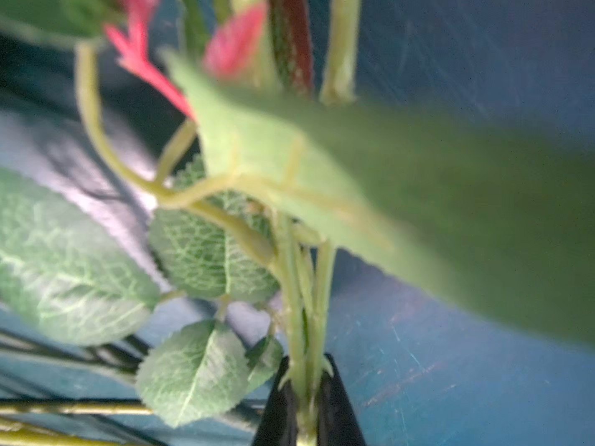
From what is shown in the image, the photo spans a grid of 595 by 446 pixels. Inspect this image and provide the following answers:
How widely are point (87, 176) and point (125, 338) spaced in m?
0.063

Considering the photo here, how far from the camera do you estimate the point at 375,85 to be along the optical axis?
0.273ft

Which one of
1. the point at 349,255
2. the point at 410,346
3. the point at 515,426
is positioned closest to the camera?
the point at 349,255

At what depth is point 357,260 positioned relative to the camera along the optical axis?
10.7cm

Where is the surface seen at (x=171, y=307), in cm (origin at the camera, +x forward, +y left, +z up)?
(10.8, 4.8, -3.0)

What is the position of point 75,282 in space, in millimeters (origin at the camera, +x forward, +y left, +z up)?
(75, 59, -15)

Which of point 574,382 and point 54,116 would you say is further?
point 574,382

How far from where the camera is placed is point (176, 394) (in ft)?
0.293

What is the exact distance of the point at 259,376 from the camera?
10.1 centimetres

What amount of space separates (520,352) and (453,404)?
0.041m

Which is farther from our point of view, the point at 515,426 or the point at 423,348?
the point at 515,426

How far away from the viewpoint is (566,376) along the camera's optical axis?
0.452 feet

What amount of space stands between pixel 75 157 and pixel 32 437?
0.127 meters

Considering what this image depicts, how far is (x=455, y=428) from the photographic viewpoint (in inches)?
5.93

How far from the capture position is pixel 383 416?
0.473 ft

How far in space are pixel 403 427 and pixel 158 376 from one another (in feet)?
0.424

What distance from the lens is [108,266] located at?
3.07 inches

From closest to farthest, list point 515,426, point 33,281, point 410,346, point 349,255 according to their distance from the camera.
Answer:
1. point 33,281
2. point 349,255
3. point 410,346
4. point 515,426

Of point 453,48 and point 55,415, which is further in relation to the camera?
point 55,415

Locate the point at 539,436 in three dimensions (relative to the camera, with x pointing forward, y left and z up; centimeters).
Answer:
(15.6, -13.5, -11.1)

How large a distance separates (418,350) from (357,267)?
5.3 centimetres

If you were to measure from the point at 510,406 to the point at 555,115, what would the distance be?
13.6 centimetres

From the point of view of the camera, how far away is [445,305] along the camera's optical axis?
0.117 m
